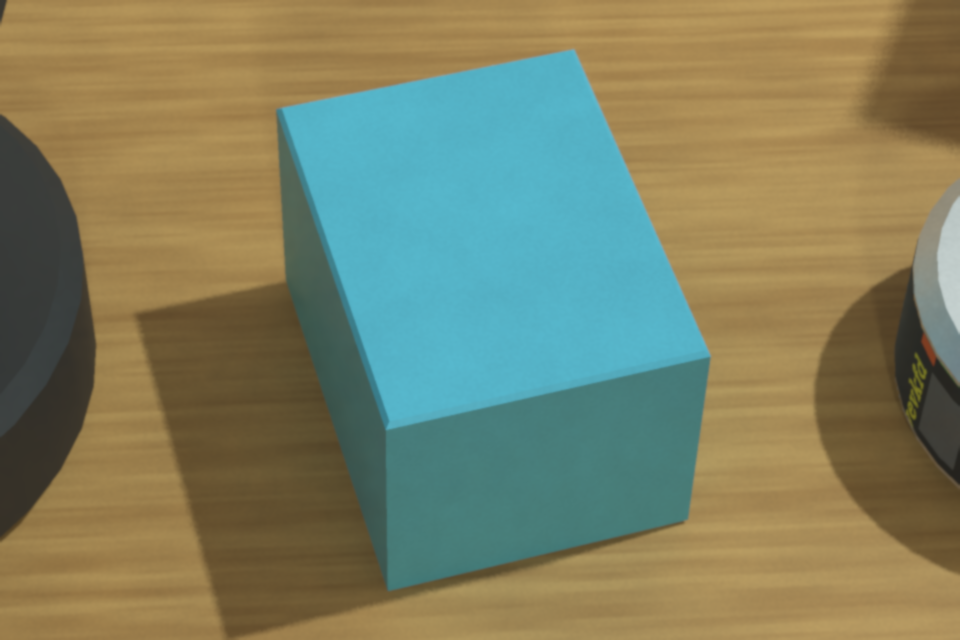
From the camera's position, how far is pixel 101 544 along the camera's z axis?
51.4 cm

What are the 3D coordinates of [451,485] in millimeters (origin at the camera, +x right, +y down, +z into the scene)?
(-5, 30, 487)

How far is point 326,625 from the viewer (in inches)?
19.84

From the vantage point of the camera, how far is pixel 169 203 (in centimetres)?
56.9

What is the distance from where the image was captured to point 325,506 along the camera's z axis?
521mm

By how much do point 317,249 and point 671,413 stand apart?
73 millimetres

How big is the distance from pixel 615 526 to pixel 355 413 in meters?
0.055

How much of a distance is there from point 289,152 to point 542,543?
0.289ft

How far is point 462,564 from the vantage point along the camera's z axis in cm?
50.8

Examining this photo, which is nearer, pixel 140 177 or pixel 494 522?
pixel 494 522

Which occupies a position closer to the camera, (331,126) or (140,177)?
(331,126)

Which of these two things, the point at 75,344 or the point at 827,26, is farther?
the point at 827,26

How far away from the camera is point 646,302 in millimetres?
486

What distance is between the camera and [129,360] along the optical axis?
1.779ft

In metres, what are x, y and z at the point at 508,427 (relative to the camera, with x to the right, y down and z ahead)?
(0.005, 0.019, 0.478)

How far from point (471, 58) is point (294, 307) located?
0.264 feet

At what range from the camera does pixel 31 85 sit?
1.935ft
